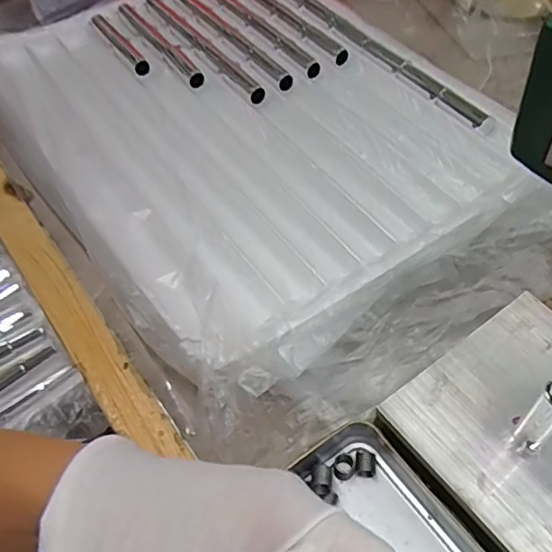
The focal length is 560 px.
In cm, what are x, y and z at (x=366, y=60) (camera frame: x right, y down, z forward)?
(8.1, -19.0, 50.3)

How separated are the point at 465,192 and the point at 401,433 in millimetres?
200

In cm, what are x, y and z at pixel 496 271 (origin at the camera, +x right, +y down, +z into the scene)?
(14.7, -0.3, 36.2)

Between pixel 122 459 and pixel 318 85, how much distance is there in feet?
1.27

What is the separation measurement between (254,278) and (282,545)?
20.0 centimetres

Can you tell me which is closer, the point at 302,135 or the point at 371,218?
the point at 371,218

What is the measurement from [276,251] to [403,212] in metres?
0.09

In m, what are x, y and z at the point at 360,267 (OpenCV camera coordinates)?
(0.055, -0.005, 0.354)

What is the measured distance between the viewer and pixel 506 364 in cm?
29.5

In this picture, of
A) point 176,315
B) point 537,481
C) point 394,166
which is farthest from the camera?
point 394,166

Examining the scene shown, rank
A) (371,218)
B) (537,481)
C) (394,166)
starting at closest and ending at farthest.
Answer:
(537,481)
(371,218)
(394,166)

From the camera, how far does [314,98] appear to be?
0.49 meters

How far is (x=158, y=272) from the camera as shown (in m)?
0.37

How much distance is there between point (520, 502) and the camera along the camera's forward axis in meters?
0.25

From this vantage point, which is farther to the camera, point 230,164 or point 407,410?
point 230,164

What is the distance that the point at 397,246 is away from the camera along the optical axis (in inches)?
14.39

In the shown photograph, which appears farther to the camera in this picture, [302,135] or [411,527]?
[302,135]

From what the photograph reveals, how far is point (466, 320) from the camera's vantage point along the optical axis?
1.152ft

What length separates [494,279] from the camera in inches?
14.26

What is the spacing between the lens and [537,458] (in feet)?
0.86

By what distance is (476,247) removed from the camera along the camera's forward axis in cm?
36.6

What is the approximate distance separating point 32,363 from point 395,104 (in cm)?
40.7

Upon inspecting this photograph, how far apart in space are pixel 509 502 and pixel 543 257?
0.567 feet
